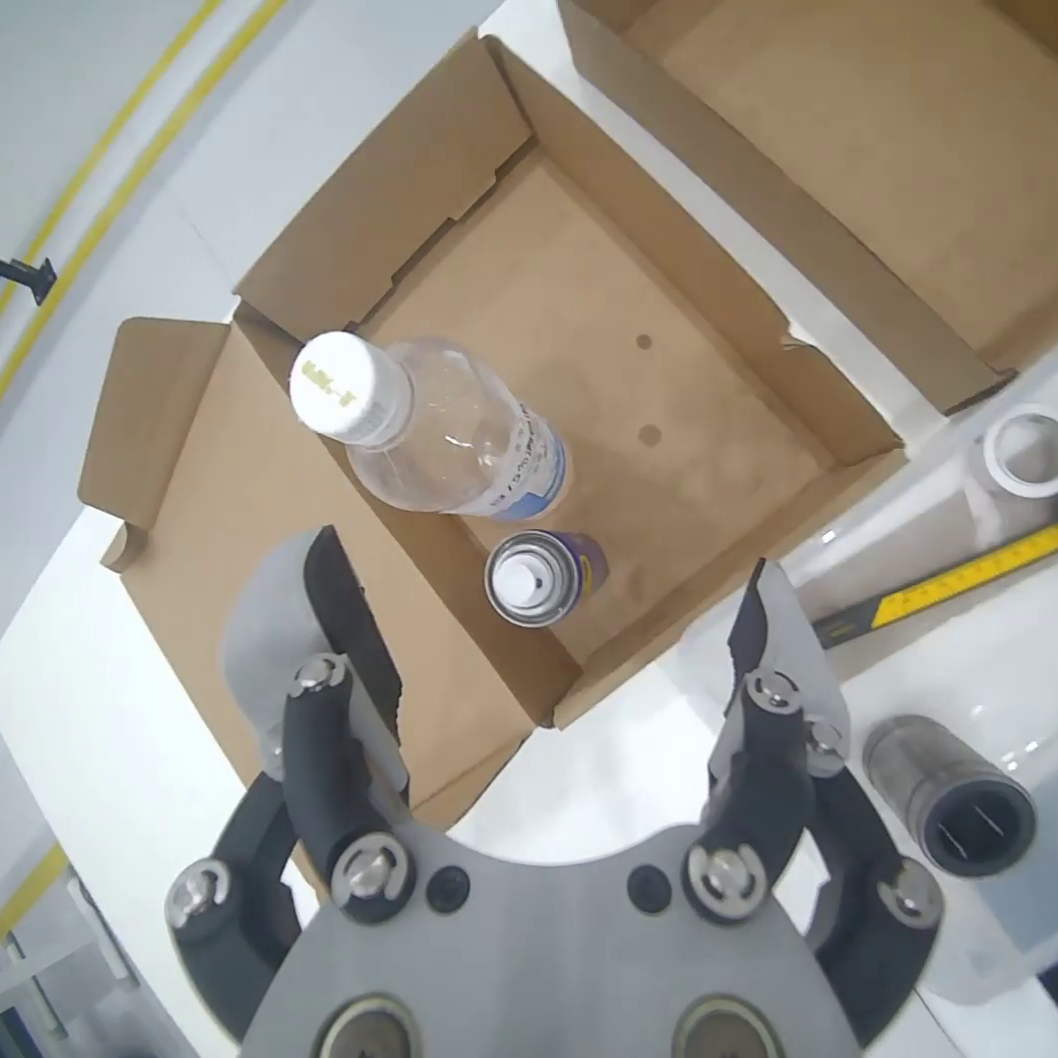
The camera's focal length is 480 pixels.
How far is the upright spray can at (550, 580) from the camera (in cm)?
21.0
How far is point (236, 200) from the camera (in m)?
1.370
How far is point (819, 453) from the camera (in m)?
0.269
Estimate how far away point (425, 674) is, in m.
0.271
